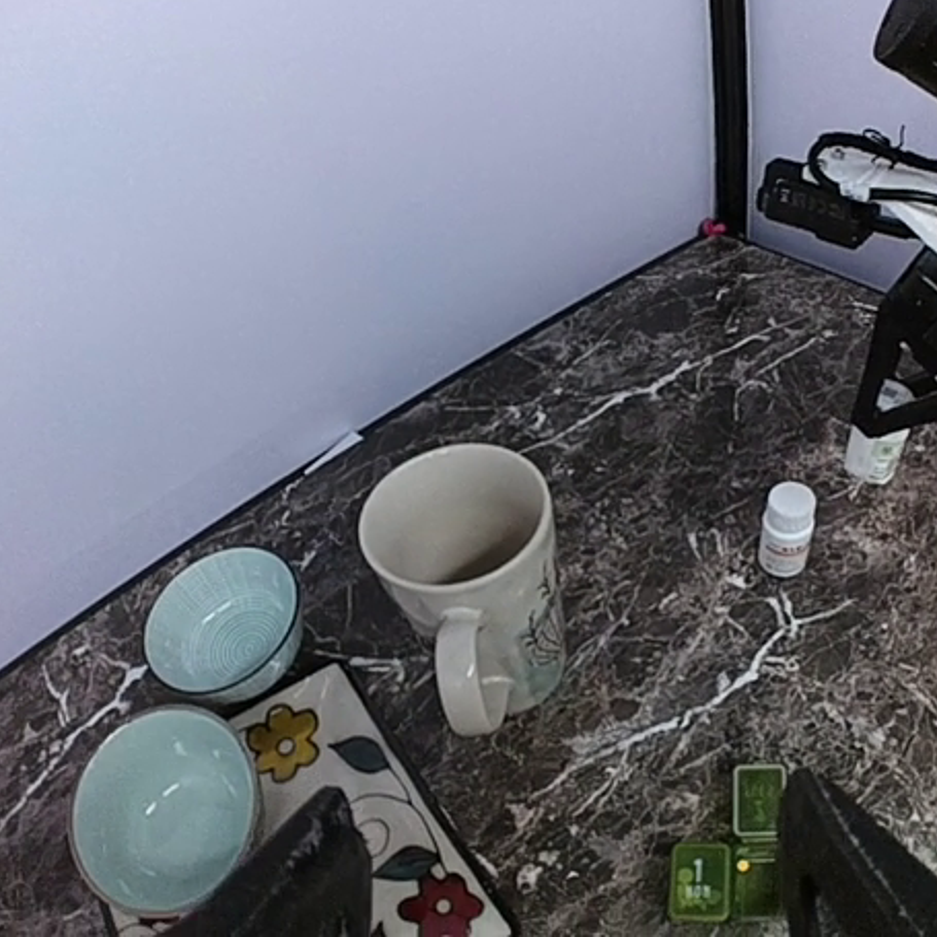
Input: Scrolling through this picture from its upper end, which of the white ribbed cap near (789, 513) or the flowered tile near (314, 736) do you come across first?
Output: the white ribbed cap
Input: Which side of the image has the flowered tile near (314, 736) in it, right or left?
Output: left
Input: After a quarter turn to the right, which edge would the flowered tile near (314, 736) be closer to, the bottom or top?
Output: top
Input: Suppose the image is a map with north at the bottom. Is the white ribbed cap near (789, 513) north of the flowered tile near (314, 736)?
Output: no
